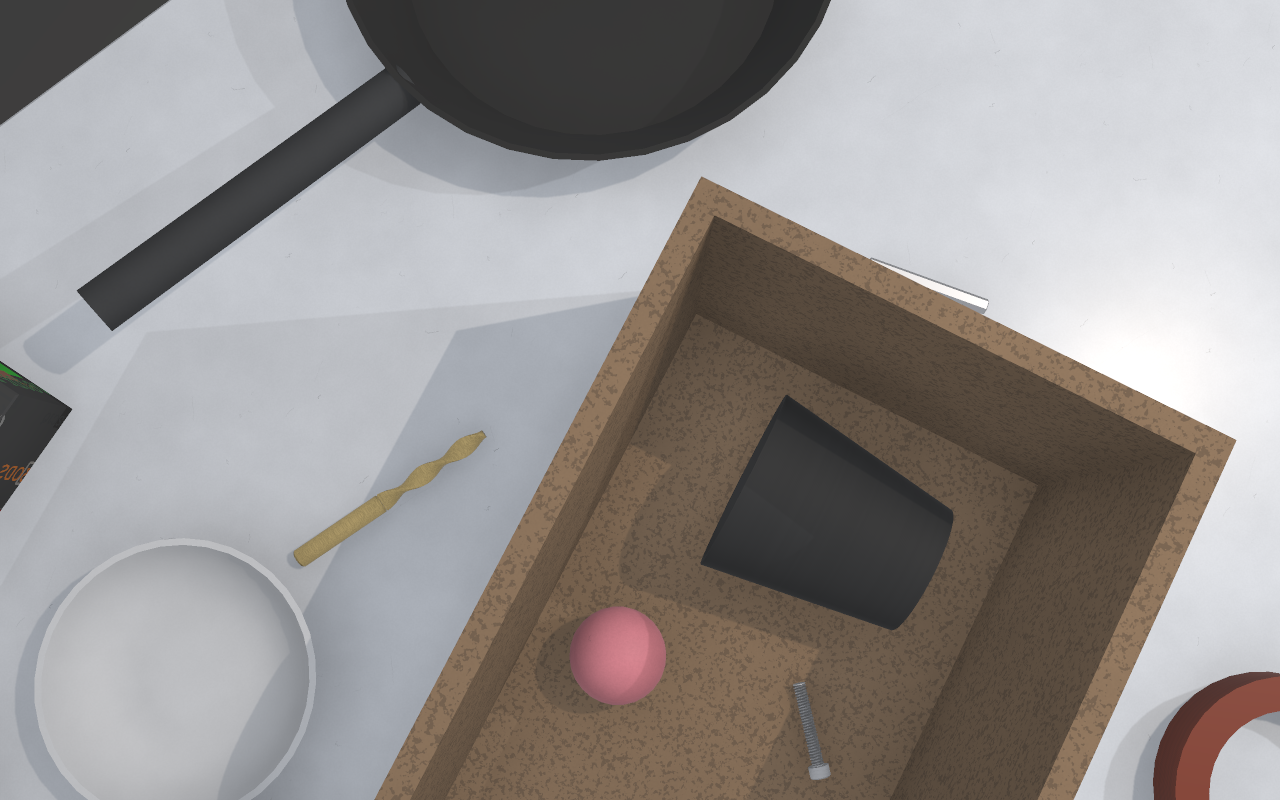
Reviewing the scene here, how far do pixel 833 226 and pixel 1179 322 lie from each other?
0.561ft

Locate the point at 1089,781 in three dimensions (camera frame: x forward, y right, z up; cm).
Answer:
(55.9, 20.5, -17.4)

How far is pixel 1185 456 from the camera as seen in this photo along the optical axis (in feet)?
1.36

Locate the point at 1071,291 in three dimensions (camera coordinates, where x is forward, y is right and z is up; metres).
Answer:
(0.589, 0.207, 0.052)

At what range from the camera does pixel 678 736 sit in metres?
0.56

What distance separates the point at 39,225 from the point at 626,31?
302mm

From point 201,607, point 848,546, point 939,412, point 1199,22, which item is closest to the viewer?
point 848,546

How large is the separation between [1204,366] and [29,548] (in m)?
0.56

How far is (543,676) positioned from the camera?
564 mm

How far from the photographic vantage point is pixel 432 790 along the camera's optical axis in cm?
46.4

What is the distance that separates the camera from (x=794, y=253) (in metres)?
0.42

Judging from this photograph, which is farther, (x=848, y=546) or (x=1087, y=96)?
(x=1087, y=96)

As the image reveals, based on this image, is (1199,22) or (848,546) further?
(1199,22)

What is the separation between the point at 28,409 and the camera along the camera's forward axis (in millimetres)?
549

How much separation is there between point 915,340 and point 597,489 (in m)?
0.15

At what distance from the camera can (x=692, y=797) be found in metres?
0.56

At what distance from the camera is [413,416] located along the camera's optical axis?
58.3 centimetres
